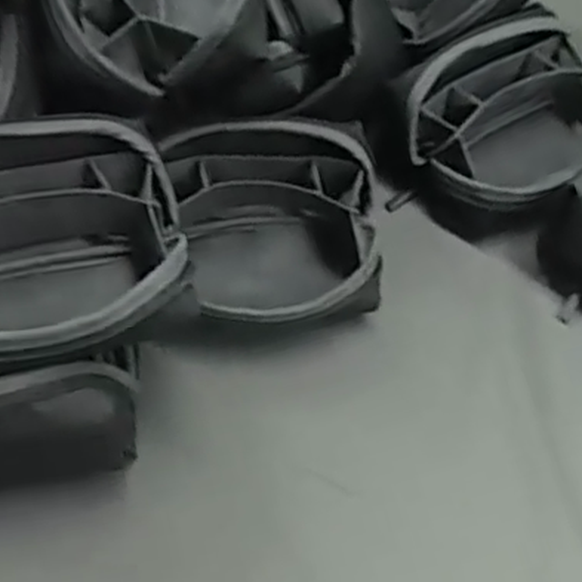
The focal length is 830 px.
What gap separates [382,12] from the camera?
77.8cm

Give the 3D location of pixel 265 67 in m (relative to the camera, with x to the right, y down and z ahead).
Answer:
(-0.017, -0.161, 0.609)

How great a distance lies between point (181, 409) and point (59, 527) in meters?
0.111

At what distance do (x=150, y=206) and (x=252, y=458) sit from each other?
184 mm

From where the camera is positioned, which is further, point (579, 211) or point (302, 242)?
point (302, 242)

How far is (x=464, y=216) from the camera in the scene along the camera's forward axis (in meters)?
0.689

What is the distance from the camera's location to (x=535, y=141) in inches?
28.48

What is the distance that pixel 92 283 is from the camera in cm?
54.2

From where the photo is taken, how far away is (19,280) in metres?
0.538

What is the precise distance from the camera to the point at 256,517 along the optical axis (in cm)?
55.2

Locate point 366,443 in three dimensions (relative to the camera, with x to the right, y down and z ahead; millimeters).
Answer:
(52, 105, 564)

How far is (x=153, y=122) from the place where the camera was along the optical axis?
0.631 metres

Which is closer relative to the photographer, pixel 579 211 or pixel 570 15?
pixel 579 211

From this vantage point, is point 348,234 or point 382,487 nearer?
point 382,487

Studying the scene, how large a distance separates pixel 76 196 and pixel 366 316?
22.4 cm

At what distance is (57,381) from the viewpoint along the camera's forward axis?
1.565 ft

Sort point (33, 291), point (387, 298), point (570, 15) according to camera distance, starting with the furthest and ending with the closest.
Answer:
point (570, 15) > point (387, 298) > point (33, 291)

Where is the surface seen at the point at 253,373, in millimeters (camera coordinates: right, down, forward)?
(-26, 61, 602)

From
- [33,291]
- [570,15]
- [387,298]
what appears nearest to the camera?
[33,291]

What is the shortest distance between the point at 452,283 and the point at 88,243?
10.42 inches

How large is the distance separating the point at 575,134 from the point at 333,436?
0.357 m

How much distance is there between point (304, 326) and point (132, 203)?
16.4cm

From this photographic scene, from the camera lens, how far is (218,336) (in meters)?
0.618
